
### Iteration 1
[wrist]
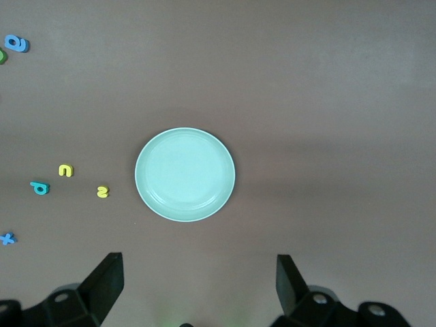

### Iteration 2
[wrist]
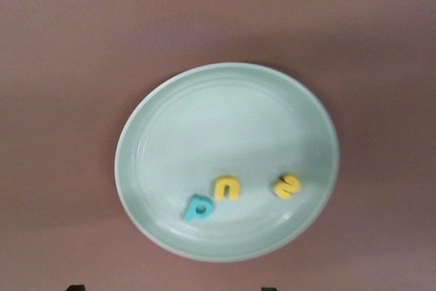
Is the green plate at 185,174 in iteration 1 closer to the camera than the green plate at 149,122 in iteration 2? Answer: no
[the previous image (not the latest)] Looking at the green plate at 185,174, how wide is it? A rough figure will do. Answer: 20 cm
